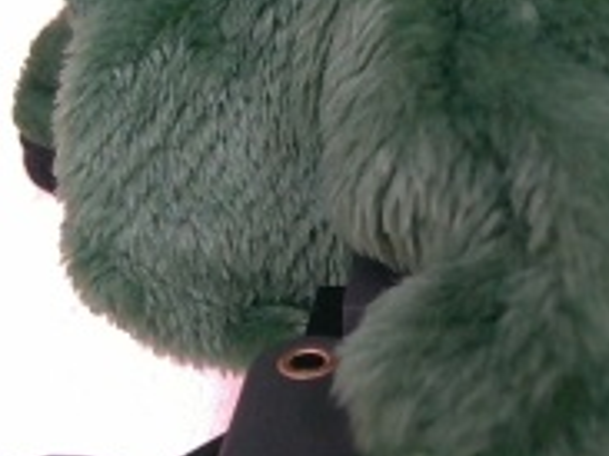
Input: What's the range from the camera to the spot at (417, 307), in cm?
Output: 7.0 centimetres
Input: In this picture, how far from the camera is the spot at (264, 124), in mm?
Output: 92 millimetres
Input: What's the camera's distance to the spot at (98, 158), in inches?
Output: 3.9 inches
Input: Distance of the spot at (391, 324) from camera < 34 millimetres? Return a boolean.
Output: False
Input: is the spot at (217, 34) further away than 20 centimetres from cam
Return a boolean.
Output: False
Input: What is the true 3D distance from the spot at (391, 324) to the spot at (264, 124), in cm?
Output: 3.3 centimetres
